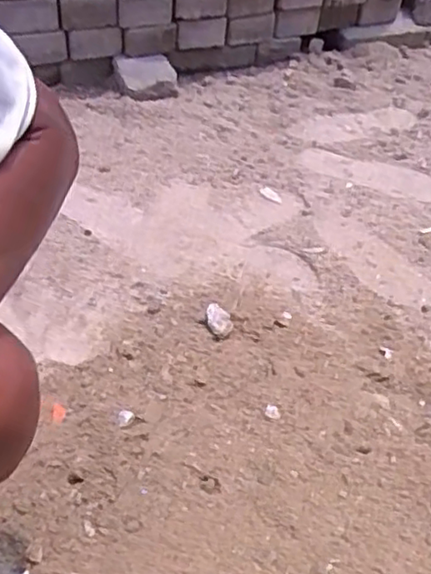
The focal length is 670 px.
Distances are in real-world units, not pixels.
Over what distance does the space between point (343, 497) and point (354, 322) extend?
0.270m

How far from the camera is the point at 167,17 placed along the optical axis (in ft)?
4.159

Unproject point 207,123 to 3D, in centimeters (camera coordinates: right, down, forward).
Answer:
(-1.5, -30.5, 126.2)

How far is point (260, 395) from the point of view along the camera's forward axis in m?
0.815

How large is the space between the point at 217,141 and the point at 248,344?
480 mm

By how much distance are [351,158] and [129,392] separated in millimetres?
677

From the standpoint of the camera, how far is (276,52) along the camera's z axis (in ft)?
4.620

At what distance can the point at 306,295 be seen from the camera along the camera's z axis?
3.175ft

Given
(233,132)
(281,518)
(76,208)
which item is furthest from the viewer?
(233,132)

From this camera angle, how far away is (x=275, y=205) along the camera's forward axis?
3.635 feet

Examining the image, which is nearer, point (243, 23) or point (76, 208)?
point (76, 208)

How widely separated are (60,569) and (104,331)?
0.323 metres

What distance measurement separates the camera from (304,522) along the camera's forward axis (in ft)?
2.325

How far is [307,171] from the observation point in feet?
3.859

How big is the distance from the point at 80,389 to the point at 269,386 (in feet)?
0.764

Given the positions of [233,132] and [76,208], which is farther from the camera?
[233,132]

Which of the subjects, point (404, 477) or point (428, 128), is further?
point (428, 128)

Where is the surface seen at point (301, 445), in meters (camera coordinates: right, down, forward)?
(0.101, 0.188, 0.777)

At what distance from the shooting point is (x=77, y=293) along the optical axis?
0.941 metres

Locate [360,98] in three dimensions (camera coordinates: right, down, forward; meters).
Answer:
(0.294, -0.381, 1.362)

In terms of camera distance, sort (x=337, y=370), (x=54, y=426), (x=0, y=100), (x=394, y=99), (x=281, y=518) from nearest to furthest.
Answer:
(x=0, y=100), (x=281, y=518), (x=54, y=426), (x=337, y=370), (x=394, y=99)

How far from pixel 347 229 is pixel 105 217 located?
15.20 inches

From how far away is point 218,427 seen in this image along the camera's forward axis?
2.552ft
